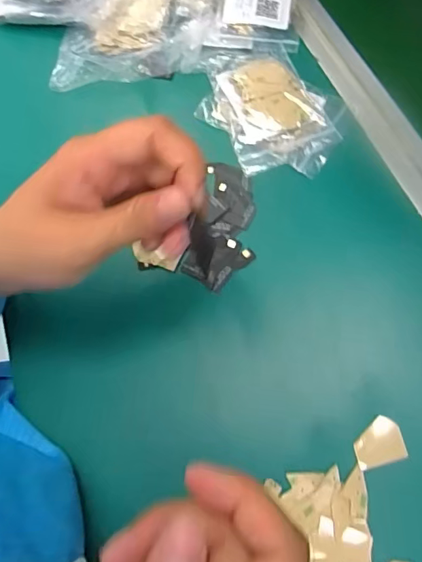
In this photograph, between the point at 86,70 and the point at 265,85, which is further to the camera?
the point at 86,70

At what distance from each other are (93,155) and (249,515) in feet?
0.520

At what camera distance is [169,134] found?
8.28 inches

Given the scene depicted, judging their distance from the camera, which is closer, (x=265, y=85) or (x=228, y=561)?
(x=228, y=561)

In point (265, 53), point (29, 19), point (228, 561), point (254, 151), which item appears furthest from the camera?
point (29, 19)

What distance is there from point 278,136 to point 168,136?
0.518 ft

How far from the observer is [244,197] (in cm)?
35.1

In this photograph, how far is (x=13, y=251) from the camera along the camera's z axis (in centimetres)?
23.9

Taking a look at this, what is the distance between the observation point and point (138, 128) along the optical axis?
8.31 inches

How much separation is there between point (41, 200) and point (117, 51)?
0.247 metres

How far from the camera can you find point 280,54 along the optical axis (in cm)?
37.8

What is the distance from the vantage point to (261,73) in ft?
1.165

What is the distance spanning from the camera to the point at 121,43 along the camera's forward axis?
1.337 feet

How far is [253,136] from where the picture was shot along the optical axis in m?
0.346

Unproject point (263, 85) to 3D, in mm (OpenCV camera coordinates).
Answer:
(41, -157, 350)

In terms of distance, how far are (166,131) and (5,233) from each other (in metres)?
0.093

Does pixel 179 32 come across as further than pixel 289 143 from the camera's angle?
Yes

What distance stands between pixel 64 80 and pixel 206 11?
0.143 meters

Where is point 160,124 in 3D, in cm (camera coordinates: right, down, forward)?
(-2.3, -7.3, 21.1)

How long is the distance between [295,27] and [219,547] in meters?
0.388

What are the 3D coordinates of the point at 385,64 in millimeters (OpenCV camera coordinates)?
(166, -207, 402)

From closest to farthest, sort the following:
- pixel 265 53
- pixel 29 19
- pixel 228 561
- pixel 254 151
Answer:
pixel 228 561
pixel 254 151
pixel 265 53
pixel 29 19

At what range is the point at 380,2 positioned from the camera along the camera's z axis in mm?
416
